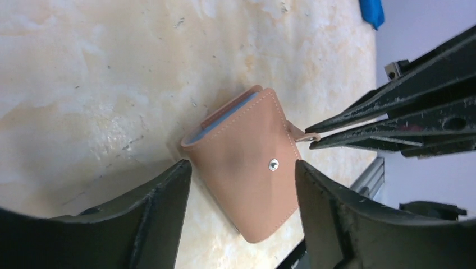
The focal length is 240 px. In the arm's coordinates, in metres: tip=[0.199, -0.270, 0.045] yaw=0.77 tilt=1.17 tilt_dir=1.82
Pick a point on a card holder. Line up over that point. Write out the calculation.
Card holder: at (240, 148)
Where the gripper would land: (227, 165)
Offset right in the picture ≈ 0.008 m
Offset up in the picture ≈ 0.011 m
Picture right, in the arm's axes = (cos(yaw), sin(yaw)) = (cos(0.77), sin(0.77)) = (0.718, 0.696)
Picture up, in the arm's axes = (-sin(yaw), cos(yaw)) = (-0.696, 0.718)
Move = offset right × picture right + offset up × picture up = 0.008 × (0.718, 0.696) + 0.011 × (-0.696, 0.718) = (-0.002, 0.013) m
Goal = tip + move = (0.199, -0.270) + (-0.002, 0.013) = (0.197, -0.257) m
Length of the move = √((-0.002)² + 0.013²) = 0.013 m
Lined up before the move (within 0.02 m)? 0.013 < 0.02, so yes
